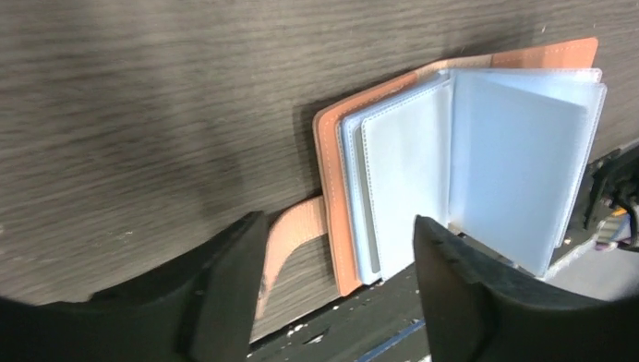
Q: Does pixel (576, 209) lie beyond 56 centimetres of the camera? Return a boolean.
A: False
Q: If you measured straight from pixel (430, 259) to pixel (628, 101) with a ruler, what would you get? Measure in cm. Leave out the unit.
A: 34
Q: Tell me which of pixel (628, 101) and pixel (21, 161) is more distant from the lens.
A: pixel (628, 101)
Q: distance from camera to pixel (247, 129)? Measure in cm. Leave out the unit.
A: 15
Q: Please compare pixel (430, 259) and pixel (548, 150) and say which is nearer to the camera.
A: pixel (430, 259)
